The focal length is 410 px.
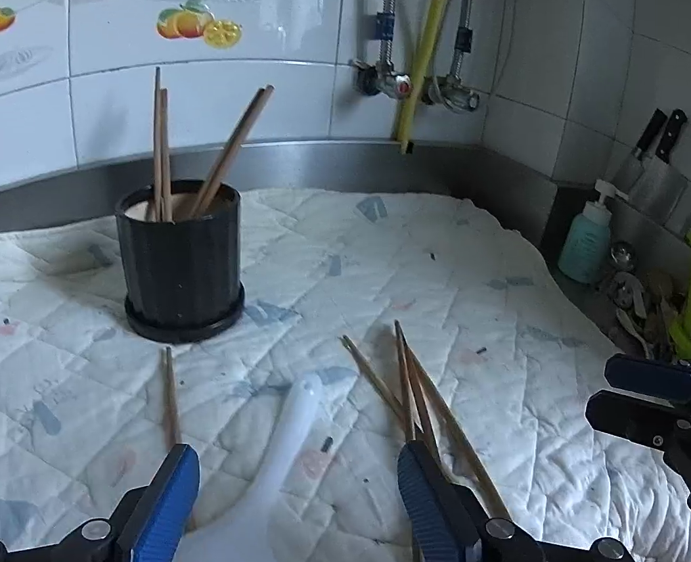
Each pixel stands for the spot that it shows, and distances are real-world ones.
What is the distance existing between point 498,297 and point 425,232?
151 millimetres

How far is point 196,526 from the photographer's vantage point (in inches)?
7.19

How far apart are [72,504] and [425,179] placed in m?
0.620

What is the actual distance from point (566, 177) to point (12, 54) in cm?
79.3

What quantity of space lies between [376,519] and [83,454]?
0.629 ft

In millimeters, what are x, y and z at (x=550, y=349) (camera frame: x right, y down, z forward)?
(211, 62, 373)

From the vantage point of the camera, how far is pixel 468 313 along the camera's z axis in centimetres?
40.7

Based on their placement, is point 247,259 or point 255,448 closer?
point 255,448

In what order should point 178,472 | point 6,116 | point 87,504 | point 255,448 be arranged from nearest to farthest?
1. point 178,472
2. point 87,504
3. point 255,448
4. point 6,116

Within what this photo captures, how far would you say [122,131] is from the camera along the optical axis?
385 millimetres

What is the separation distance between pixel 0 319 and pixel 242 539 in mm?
326

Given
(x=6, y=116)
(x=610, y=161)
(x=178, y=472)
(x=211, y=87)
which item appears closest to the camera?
(x=178, y=472)

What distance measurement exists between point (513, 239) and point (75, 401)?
564 mm

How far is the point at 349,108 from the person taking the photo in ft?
1.740

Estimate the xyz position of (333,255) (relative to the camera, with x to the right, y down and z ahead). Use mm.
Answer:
(-14, -30, 469)

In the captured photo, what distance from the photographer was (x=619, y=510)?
0.217 metres

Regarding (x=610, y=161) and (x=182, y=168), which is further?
(x=610, y=161)

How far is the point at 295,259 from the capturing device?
1.484ft

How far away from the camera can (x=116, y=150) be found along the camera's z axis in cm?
39.0

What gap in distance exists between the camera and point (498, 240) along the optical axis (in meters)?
0.557

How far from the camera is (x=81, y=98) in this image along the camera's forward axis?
1.106ft

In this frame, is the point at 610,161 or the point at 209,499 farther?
the point at 610,161

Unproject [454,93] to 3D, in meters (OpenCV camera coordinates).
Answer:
(0.165, -0.281, 0.539)
